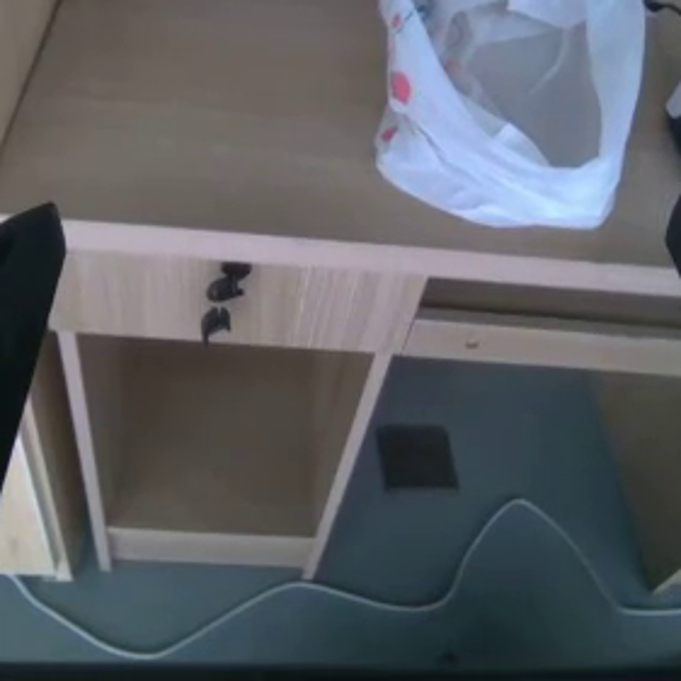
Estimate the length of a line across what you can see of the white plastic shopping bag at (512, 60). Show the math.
Physical size: about 18.5 cm
Edges: (385, 52), (641, 69)
Apparent size = sqrt((641 - 385)^2 + (69 - 52)^2) = 257 px
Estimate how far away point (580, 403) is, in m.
1.192
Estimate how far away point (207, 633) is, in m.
0.949
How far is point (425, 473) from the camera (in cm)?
109.0
